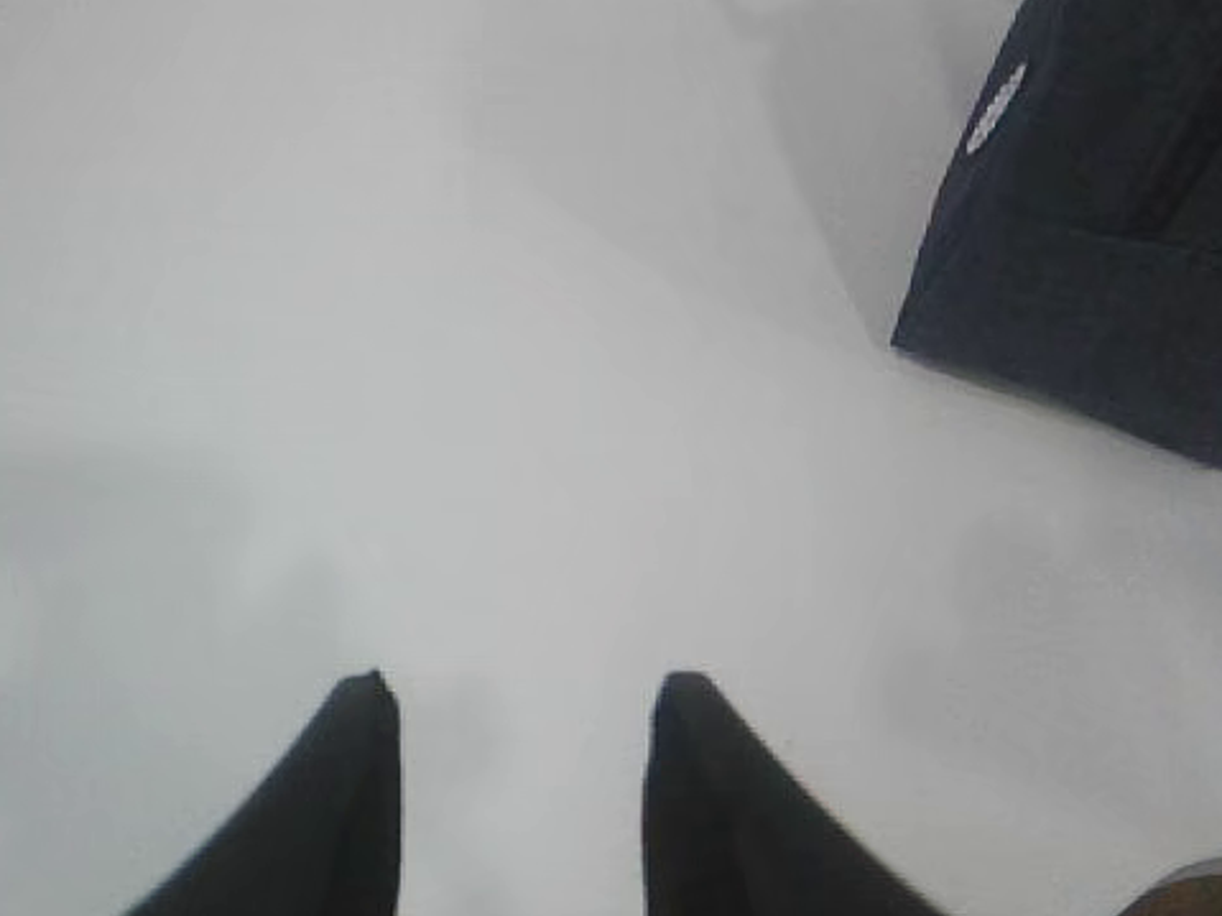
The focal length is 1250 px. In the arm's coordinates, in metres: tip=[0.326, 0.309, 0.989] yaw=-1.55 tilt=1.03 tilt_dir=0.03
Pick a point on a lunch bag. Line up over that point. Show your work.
Lunch bag: pixel (1136, 169)
Going straight down, the gripper lands: below the picture
Gap right in the picture ~ 0.135 m
Gap up in the picture ~ 0.170 m
Picture right, in the arm's axes = (cos(yaw), sin(yaw)) = (cos(-1.55), sin(-1.55)) = (0.021, -1.000)
Picture up, in the arm's axes = (-sin(yaw), cos(yaw)) = (1.000, 0.021)
Move = gap right * picture right + gap up * picture up = 0.135 * (0.021, -1.000) + 0.170 * (1.000, 0.021) = (0.173, -0.131) m
New position = tip + move = (0.326, 0.309) + (0.173, -0.131) = (0.499, 0.178) m
Distance to move = sqrt(0.173**2 + (-0.131)**2) = 0.217 m
Lined up already (within 0.02 m)? 0.217 >= 0.02, so no
